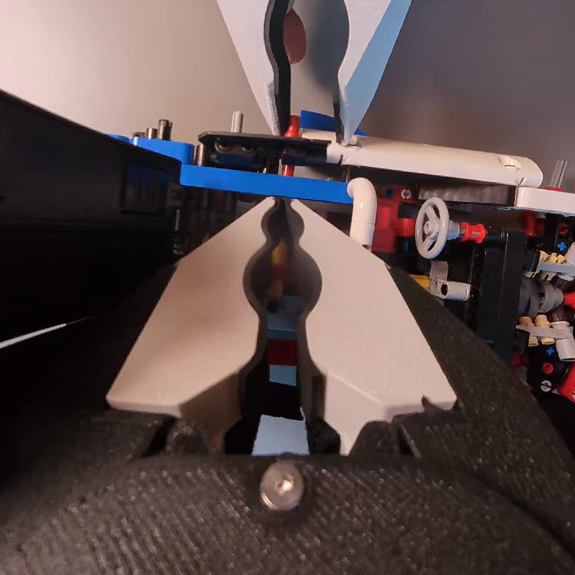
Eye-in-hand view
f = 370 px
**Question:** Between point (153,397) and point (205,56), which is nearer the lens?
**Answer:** Point (153,397)

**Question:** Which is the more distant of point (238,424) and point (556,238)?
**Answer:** Point (238,424)

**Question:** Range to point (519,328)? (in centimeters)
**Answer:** 16.3 centimetres

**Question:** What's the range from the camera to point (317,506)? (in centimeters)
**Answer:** 5.3 centimetres

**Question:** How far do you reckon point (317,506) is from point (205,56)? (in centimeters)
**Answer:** 18.8 centimetres

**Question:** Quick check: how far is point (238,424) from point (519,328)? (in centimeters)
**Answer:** 13.4 centimetres

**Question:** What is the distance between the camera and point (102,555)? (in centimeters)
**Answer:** 4.9 centimetres

